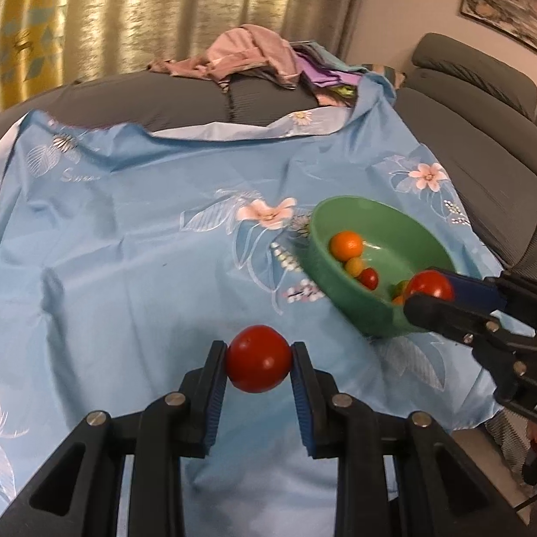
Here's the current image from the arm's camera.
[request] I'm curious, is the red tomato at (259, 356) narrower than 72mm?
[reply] yes
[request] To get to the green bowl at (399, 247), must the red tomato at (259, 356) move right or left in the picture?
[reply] right
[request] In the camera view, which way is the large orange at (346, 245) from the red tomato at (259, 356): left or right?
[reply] right
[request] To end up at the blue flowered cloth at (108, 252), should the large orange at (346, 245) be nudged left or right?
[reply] left
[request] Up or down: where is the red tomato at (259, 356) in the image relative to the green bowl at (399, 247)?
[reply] down
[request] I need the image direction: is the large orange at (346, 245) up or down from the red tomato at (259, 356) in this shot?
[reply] up
